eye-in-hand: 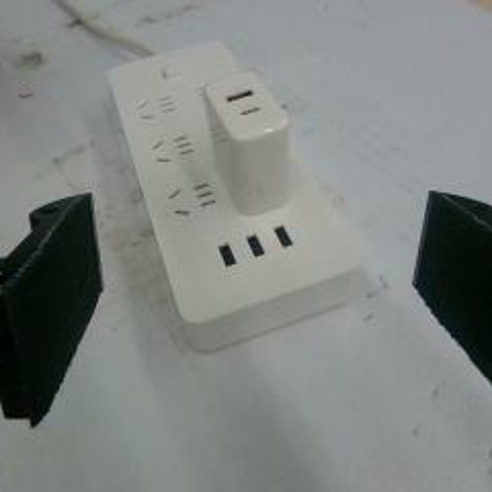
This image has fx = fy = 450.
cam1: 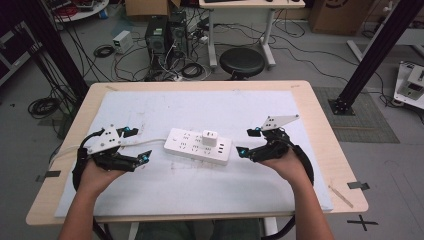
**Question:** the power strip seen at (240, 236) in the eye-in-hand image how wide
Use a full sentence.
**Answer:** A grasp on the power strip seen at (240, 236) in the eye-in-hand image requires a jaw opening of about 8.1 cm.

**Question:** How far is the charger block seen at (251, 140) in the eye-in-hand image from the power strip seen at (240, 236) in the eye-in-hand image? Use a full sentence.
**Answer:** A straight line from the charger block seen at (251, 140) in the eye-in-hand image to the power strip seen at (240, 236) in the eye-in-hand image would be 4.8 cm long.

